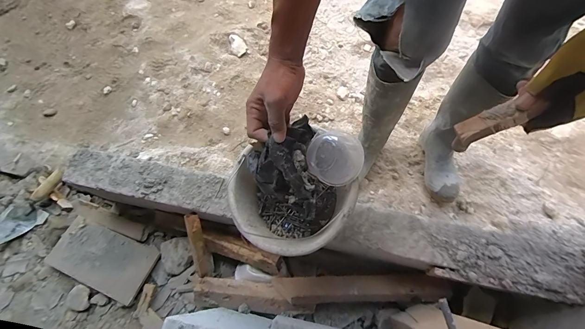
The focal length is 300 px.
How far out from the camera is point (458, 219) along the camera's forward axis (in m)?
0.95

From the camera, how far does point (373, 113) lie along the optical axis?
0.79 meters

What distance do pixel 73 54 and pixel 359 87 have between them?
1199 millimetres

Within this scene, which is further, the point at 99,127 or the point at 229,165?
the point at 99,127

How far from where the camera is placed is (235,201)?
1.869 feet

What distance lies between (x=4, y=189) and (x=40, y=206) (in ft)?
0.54

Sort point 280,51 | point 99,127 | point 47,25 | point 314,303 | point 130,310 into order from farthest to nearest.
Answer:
1. point 47,25
2. point 99,127
3. point 130,310
4. point 314,303
5. point 280,51

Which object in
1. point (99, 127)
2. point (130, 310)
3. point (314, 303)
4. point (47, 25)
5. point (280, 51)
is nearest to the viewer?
point (280, 51)

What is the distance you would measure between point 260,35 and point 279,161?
3.172 feet

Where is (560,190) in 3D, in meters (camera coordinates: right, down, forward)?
(0.855, 0.084, 0.968)

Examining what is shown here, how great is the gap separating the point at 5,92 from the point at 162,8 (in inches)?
28.05

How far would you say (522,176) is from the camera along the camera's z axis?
979mm

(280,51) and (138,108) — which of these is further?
(138,108)

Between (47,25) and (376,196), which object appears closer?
(376,196)

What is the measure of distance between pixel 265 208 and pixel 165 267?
427 millimetres

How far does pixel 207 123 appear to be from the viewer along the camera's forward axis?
1114 mm

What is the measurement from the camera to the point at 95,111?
3.773ft

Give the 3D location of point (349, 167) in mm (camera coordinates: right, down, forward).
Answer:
(104, 5, 553)

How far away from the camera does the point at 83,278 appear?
0.88 metres

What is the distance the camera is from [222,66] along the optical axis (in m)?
1.21

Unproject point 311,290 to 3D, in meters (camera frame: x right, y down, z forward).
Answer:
(0.047, 0.312, 0.753)

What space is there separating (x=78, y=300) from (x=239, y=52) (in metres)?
1.00

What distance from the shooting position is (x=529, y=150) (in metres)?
1.00
